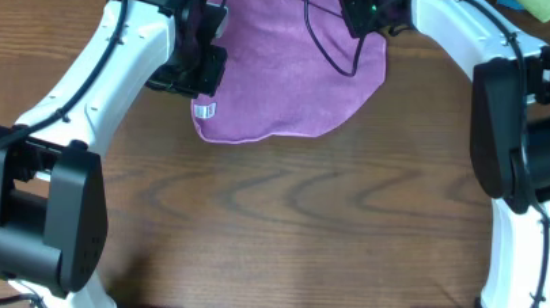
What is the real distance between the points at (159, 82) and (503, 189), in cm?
41.9
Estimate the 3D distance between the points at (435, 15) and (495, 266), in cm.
27.2
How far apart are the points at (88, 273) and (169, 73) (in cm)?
28.4
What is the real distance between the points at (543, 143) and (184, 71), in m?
0.395
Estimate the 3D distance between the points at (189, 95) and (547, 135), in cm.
42.0
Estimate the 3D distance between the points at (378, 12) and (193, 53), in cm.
27.0
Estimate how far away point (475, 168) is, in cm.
58.7
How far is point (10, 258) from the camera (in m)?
0.468
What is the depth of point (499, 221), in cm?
60.8
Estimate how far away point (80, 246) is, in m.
0.464
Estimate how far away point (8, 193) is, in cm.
49.2
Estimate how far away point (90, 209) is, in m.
0.462
